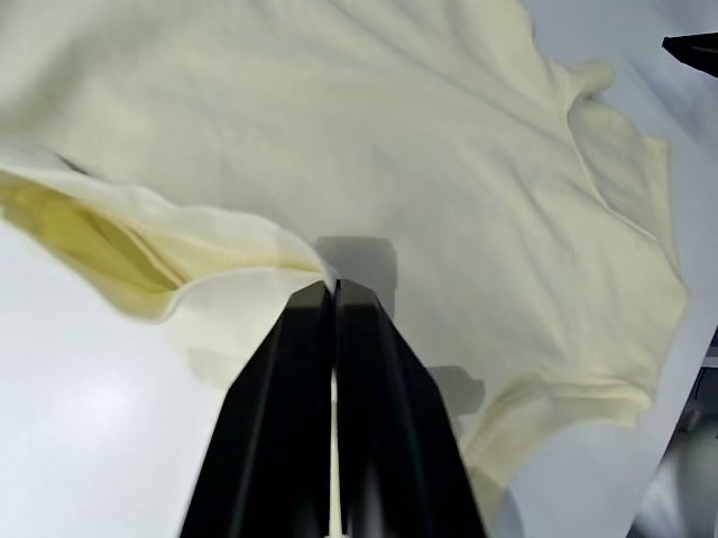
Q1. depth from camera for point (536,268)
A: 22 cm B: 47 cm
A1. A

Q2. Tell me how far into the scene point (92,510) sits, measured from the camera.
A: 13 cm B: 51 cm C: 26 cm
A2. A

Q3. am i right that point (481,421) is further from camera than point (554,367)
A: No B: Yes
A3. A

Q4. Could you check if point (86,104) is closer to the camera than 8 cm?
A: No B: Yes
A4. A

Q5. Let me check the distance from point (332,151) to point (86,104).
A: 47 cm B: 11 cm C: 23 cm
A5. B

